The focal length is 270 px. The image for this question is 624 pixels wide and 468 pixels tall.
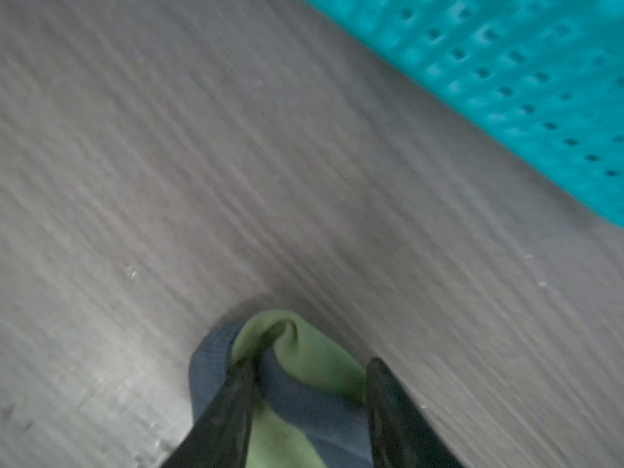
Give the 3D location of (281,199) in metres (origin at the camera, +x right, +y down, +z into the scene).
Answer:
(-0.013, -0.014, 0.112)

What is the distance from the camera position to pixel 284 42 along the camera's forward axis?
0.371 ft

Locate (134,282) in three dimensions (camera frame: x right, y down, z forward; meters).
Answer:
(-0.068, 0.017, 0.099)

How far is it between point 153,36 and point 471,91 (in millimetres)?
127

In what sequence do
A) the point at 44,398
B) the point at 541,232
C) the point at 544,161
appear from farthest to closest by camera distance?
the point at 541,232 → the point at 544,161 → the point at 44,398

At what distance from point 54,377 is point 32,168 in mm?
71

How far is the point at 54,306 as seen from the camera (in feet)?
0.307

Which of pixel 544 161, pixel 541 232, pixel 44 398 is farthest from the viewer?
pixel 541 232

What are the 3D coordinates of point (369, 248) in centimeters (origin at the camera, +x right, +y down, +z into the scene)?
(2.5, 0.6, 12.0)

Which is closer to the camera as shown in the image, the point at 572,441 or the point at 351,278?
the point at 351,278

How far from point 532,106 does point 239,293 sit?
12.5cm

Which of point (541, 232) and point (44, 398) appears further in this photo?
point (541, 232)

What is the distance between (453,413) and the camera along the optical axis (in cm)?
12.8

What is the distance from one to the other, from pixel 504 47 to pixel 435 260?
0.079 metres

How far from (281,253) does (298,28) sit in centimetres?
9.2

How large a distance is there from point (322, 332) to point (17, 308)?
11.3cm

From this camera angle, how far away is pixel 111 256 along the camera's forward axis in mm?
98

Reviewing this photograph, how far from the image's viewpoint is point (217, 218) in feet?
0.349

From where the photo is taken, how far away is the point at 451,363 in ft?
0.422

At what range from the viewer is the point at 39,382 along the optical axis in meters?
0.093

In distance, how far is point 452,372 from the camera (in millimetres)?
129

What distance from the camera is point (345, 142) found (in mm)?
118

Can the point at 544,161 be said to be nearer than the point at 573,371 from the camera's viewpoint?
Yes
